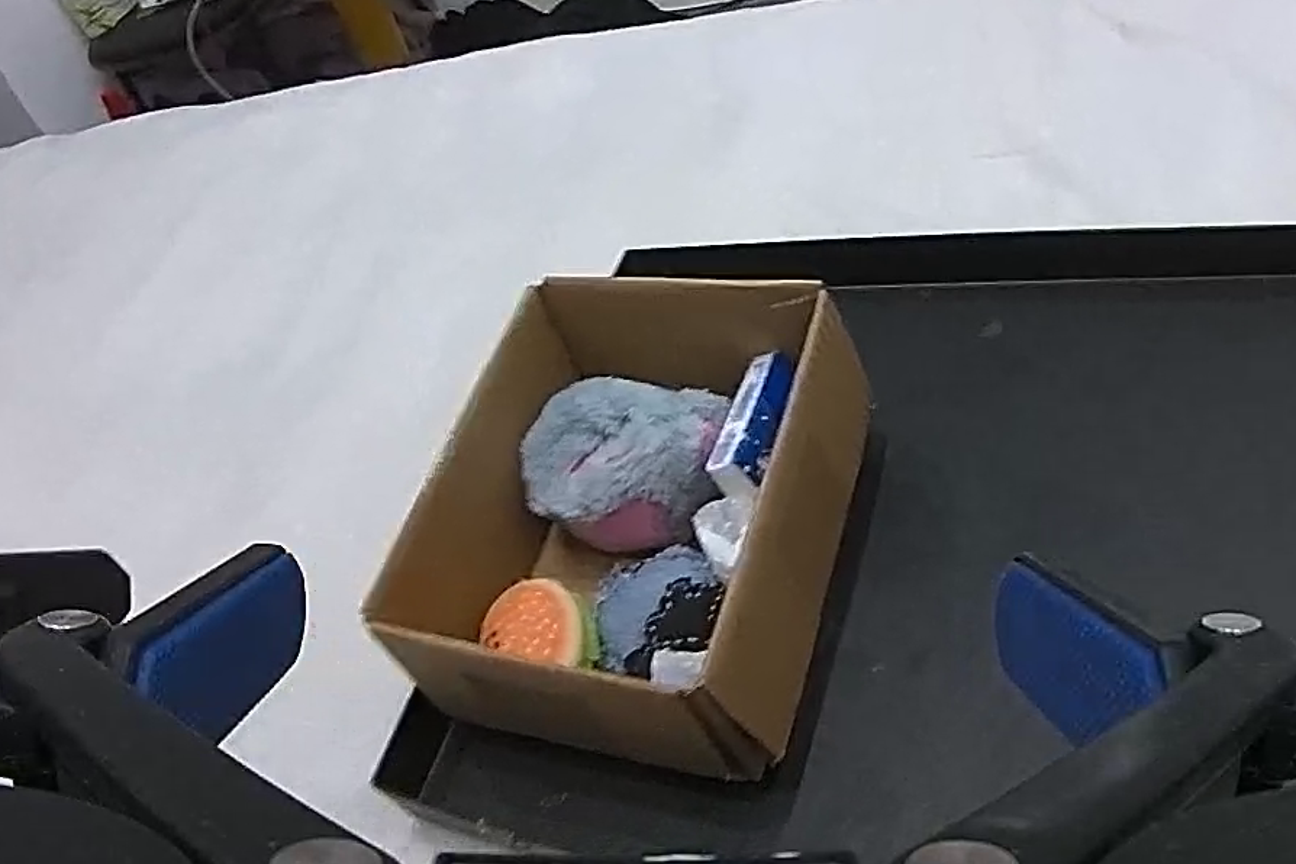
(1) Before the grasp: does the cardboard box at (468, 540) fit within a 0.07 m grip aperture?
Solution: No.
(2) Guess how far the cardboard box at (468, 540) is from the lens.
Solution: 47.8 cm.
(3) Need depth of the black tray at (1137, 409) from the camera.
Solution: 47.1 cm.
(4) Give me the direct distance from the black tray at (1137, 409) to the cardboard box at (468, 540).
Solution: 31.8 cm.
